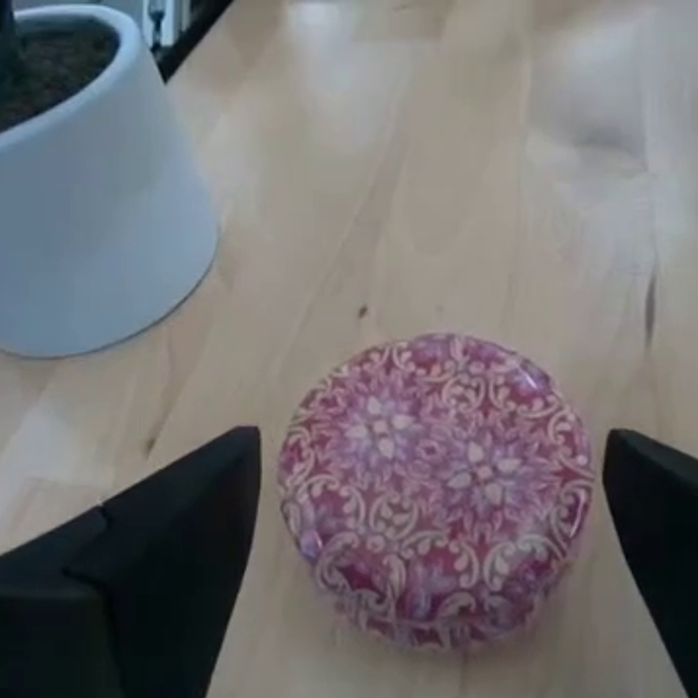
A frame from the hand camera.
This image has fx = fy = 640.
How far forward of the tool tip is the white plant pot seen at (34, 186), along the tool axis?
7.6 cm
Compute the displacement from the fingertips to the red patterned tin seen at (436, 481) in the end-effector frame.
left: 0.1 cm, down: 0.4 cm and back: 0.2 cm
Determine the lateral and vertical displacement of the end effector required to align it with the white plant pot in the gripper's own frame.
left: 10.2 cm and up: 3.7 cm
